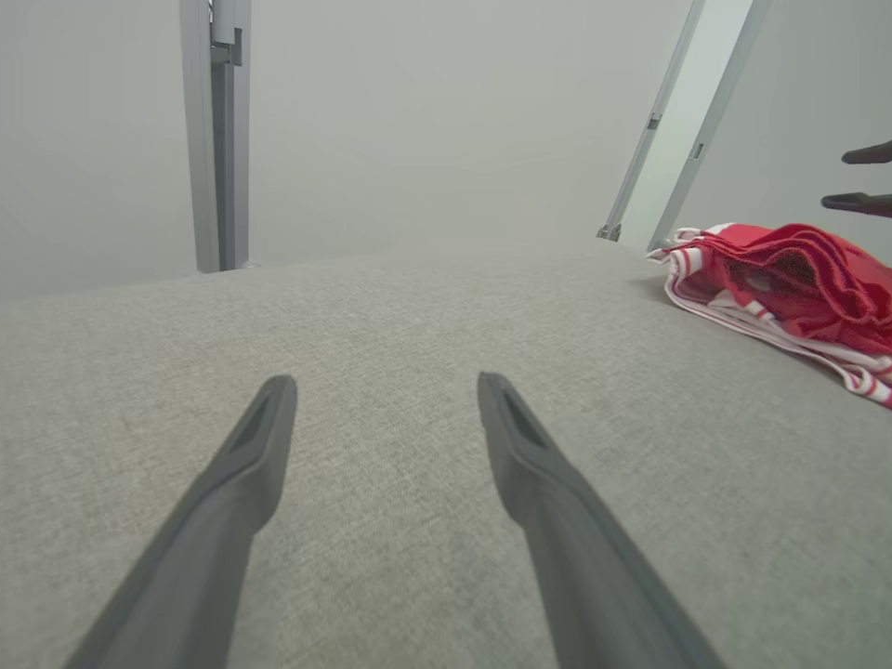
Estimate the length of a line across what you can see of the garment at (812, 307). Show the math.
Physical size ≈ 7.6 cm
Edge pixels: (791, 352), (846, 240)
Size in the image = √((846 - 791)² + (352 - 240)²) = 125 px
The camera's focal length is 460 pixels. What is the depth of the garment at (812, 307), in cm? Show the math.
Depth = focal length × physical size / size in the image = 460 × 7.6 / 125 = 28.0 cm
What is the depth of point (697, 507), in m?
0.152
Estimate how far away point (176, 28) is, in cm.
43.2
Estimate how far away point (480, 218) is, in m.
0.848
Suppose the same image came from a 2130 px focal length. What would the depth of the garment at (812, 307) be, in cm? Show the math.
Depth = focal length × physical size / size in the image = 2130 × 7.6 / 125 = 129.5 cm
